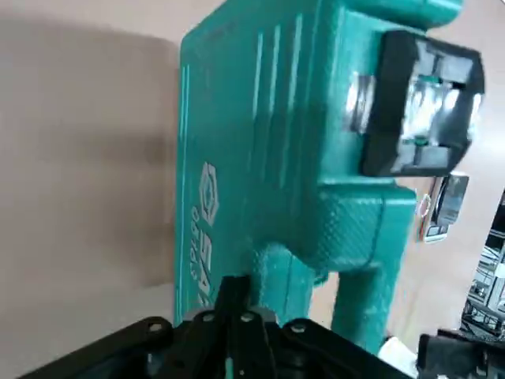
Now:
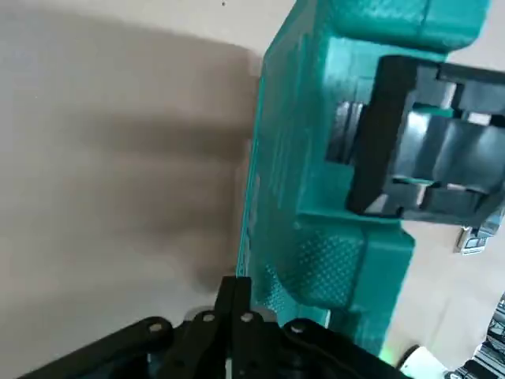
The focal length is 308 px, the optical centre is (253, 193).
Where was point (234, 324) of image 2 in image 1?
on the gripper
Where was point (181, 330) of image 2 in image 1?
on the gripper
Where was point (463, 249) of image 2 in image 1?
[425, 237]
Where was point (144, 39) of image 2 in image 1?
[38, 28]
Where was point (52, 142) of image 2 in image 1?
out of view
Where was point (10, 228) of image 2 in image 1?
out of view
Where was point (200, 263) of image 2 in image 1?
[134, 264]
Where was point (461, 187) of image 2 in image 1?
moved
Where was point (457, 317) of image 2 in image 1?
[428, 305]
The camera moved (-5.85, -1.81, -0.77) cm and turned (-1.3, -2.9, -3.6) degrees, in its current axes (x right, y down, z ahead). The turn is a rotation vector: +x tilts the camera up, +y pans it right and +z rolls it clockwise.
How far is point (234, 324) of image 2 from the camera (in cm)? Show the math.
Same point in image 1: it moves with the camera, so can't triangulate
Depth ≈ 10.5 cm
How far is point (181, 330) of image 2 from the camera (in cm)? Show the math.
Same point in image 1: it moves with the camera, so can't triangulate
Depth ≈ 10.6 cm
